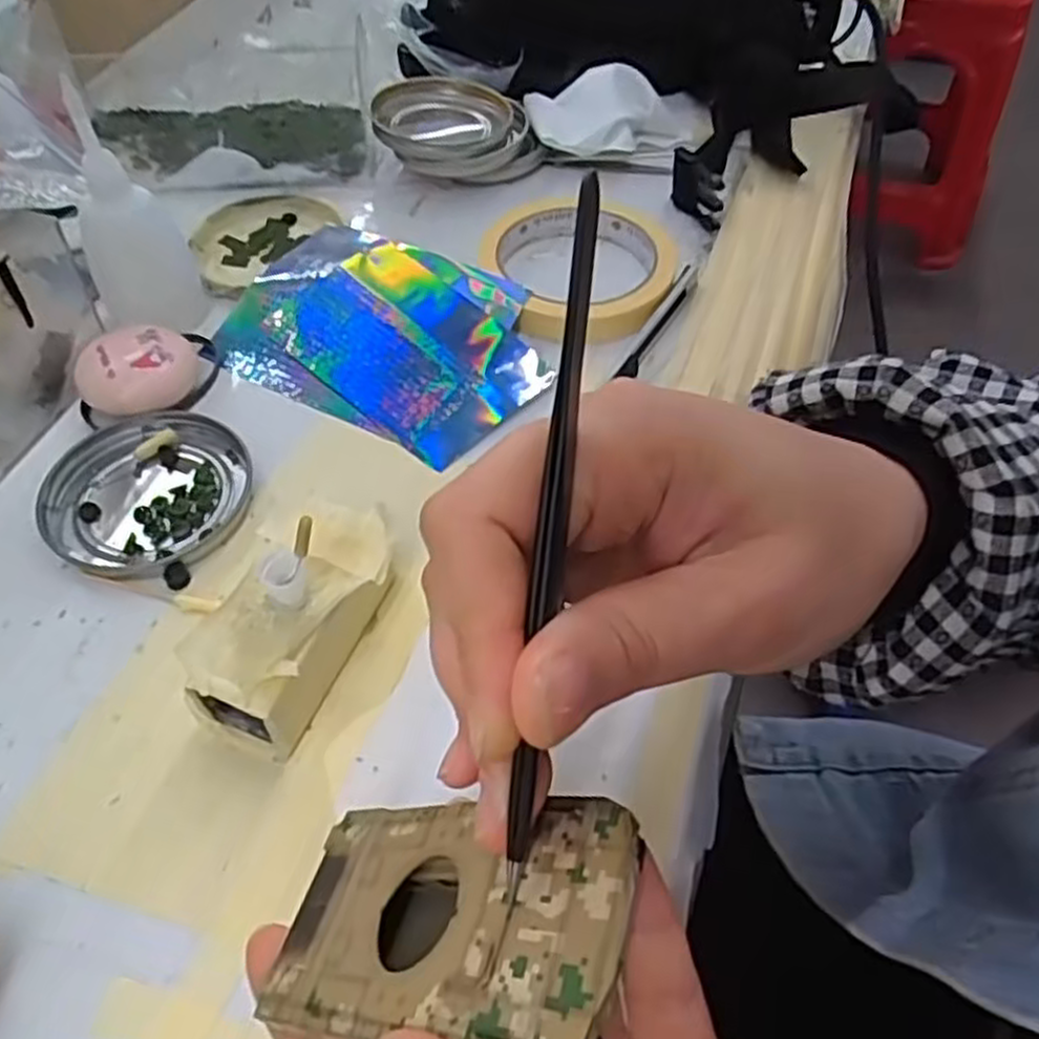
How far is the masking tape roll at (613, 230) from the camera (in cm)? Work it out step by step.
Opposite edges: (479, 261), (680, 261)
Physical size ≈ 10.0 cm
Size in pixels = 680 - 479 = 201 px
Focal length ≈ 830 px
Depth = focal length · physical size / size in pixels = 830 · 10.0 / 201 = 41.3 cm
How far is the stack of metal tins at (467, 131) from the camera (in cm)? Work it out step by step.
Opposite edges: (370, 123), (543, 150)
Physical size ≈ 10.2 cm
Size in pixels = √((543 - 370)² + (150 - 123)²) = 175 px
Depth = focal length · physical size / size in pixels = 830 · 10.2 / 175 = 48.4 cm
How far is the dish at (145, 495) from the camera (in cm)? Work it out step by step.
Opposite edges: (36, 497), (252, 495)
Physical size ≈ 8.7 cm
Size in pixels = √((252 - 36)² + (497 - 495)²) = 216 px
Depth = focal length · physical size / size in pixels = 830 · 8.7 / 216 = 33.4 cm
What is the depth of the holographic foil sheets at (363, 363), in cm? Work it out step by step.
Opposite edges: (256, 277), (527, 405)
Physical size ≈ 13.9 cm
Size in pixels = √((527 - 256)² + (405 - 277)²) = 300 px
Depth = focal length · physical size / size in pixels = 830 · 13.9 / 300 = 38.5 cm
